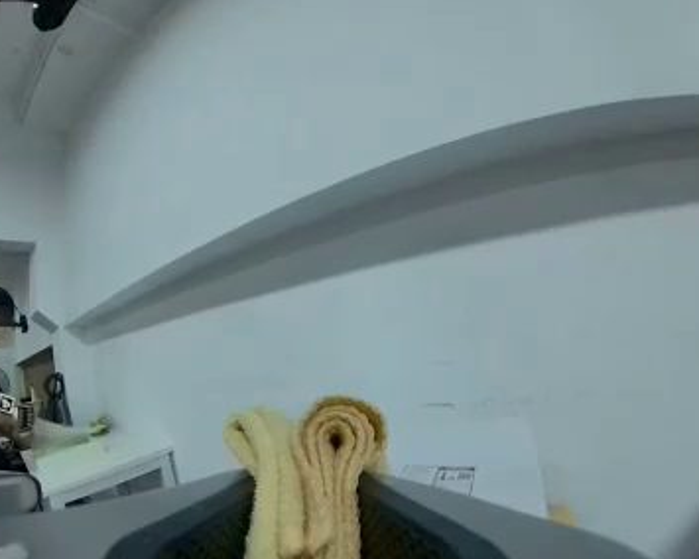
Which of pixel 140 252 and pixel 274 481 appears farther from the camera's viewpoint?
pixel 140 252

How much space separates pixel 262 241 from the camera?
2.884 feet

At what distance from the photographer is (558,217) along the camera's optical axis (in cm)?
56.4

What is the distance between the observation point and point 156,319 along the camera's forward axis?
1187 millimetres

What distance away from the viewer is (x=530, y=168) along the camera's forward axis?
59.5 cm

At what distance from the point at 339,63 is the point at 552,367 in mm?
804

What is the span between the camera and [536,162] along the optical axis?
589 millimetres

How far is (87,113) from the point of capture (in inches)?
62.17

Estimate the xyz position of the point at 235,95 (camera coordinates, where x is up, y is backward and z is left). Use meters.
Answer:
(0.557, -0.793, 0.320)

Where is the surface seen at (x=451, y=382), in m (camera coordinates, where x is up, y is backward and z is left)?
(-0.224, -0.625, -0.233)

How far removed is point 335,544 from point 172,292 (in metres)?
1.30

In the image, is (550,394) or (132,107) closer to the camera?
(550,394)

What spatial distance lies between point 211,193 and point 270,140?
9.36 inches

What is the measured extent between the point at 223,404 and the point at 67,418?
175.0 centimetres

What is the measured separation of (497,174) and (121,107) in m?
1.77

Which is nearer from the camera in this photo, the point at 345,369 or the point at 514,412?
the point at 514,412

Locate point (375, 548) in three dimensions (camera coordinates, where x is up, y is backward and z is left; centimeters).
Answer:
(-8.3, -7.0, -1.0)

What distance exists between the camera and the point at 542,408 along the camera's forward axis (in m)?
0.53

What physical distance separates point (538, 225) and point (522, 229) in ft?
0.11

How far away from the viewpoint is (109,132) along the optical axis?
1283 millimetres

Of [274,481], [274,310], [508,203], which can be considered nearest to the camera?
[274,481]

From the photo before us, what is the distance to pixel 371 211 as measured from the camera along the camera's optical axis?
0.76 m

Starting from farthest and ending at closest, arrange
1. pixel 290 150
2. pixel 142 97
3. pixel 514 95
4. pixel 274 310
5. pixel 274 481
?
pixel 142 97
pixel 274 310
pixel 290 150
pixel 514 95
pixel 274 481
